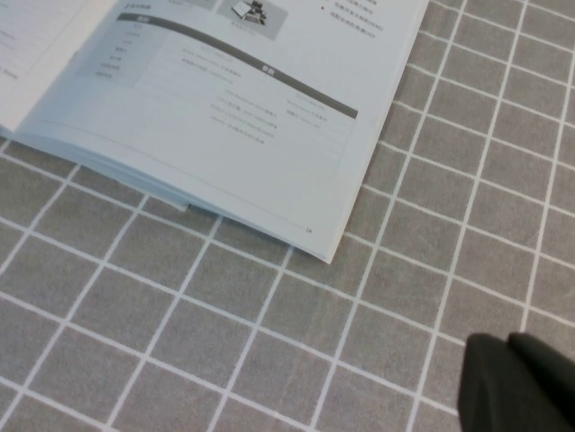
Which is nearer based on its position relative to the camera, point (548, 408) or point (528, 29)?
point (548, 408)

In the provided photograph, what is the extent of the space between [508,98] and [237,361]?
28.0cm

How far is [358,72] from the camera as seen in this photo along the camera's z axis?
39.7cm

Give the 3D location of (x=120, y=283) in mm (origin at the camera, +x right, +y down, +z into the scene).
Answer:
(-96, 39, 315)

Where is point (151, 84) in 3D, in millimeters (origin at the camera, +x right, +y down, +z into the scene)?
(-86, -83, 350)

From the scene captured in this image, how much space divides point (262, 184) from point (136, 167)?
0.08m

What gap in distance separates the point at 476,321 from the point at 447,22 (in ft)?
0.81

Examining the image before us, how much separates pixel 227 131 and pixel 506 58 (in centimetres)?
23.6

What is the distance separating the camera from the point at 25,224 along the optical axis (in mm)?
326

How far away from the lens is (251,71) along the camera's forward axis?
371 mm

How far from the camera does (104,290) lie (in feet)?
1.02

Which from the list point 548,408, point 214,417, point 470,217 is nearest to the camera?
point 548,408

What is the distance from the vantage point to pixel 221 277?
0.32 metres

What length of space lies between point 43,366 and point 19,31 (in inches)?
8.73

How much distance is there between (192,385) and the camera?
293mm

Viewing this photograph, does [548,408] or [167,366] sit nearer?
[548,408]

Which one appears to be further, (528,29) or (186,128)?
(528,29)

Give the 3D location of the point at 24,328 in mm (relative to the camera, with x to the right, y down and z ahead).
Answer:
(-142, 61, 298)

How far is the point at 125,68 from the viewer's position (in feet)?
1.16

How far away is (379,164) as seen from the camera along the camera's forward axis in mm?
374

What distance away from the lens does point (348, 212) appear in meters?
0.35

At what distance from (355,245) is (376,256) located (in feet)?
0.05

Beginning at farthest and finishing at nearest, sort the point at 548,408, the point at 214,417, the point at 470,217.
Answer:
the point at 470,217 > the point at 214,417 > the point at 548,408
